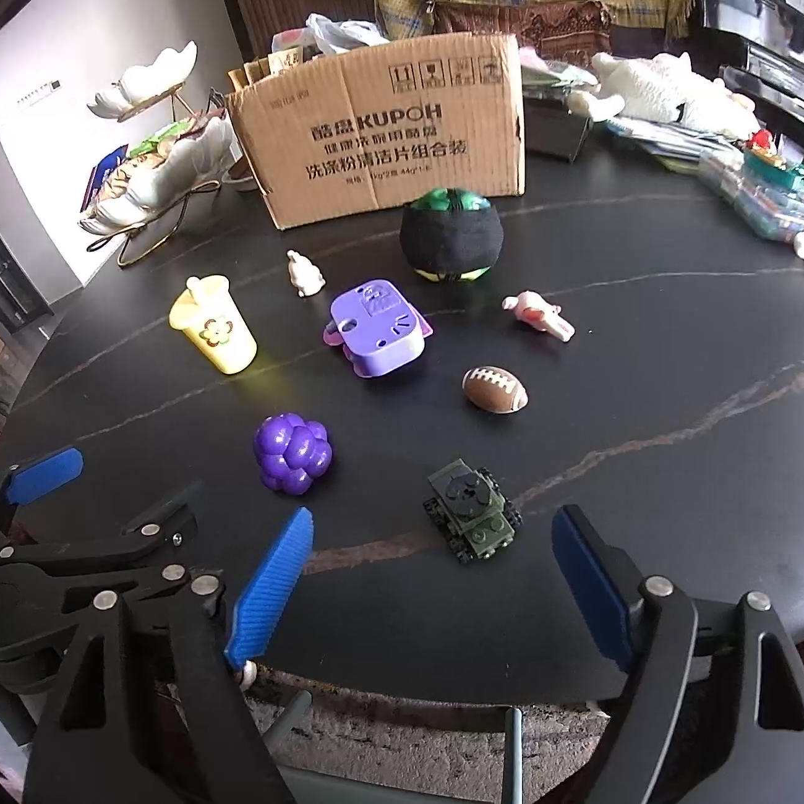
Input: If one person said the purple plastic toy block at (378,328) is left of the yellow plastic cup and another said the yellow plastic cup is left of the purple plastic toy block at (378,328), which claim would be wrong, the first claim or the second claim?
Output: the first claim
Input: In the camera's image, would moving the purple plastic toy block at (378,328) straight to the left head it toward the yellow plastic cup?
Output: yes
